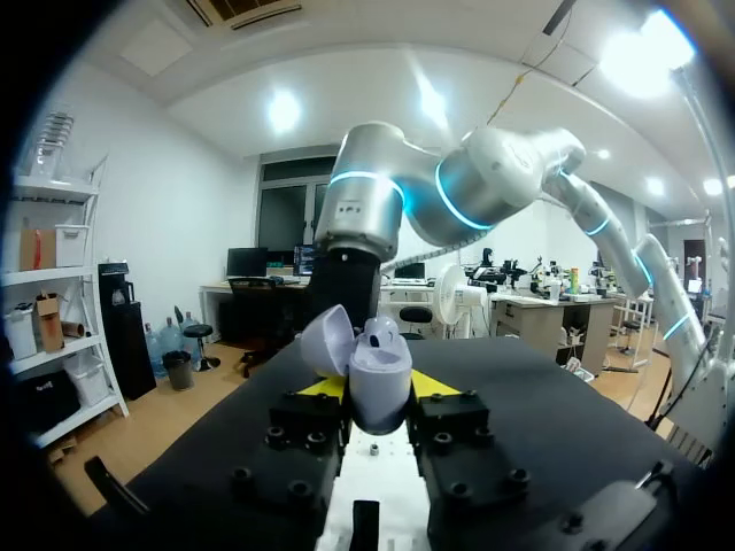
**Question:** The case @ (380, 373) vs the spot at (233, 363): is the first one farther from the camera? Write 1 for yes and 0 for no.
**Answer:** 0

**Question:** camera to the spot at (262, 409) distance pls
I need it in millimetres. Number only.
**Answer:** 307

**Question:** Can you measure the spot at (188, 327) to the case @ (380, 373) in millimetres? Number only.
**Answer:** 2430

